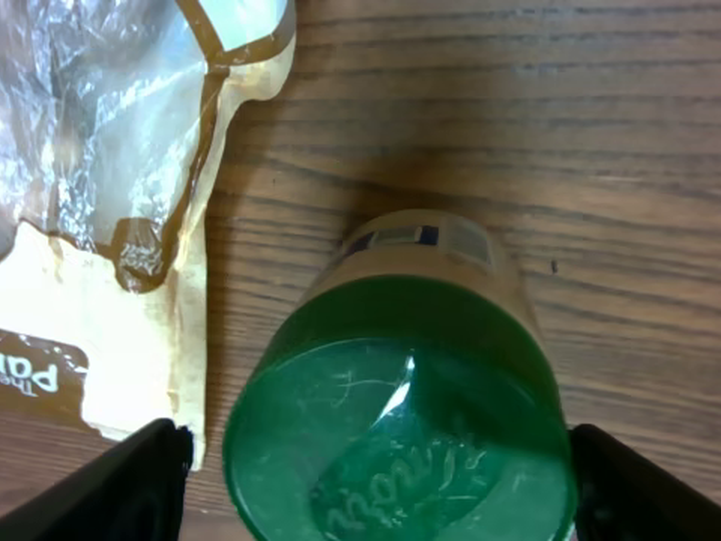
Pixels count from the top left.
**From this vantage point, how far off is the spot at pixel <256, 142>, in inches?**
6.2 inches.

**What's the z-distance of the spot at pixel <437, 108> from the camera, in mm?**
145 millimetres.

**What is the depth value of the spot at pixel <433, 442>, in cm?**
7.6 centimetres.

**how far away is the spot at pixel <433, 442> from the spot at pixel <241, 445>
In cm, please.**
3.2 centimetres.

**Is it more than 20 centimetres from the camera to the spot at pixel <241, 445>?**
Nope.

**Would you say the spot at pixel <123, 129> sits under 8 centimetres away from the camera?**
Nope.

